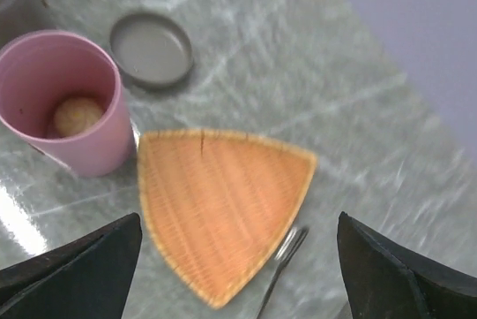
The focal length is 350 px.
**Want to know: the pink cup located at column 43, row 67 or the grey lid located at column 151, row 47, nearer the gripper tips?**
the pink cup

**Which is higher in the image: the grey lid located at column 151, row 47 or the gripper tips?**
the grey lid located at column 151, row 47

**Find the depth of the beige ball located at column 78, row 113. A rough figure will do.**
42 centimetres

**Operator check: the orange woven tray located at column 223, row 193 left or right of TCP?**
left

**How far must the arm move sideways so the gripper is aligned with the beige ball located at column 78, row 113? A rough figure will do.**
left 21 centimetres

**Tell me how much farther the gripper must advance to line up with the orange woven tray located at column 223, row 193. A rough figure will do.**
21 centimetres

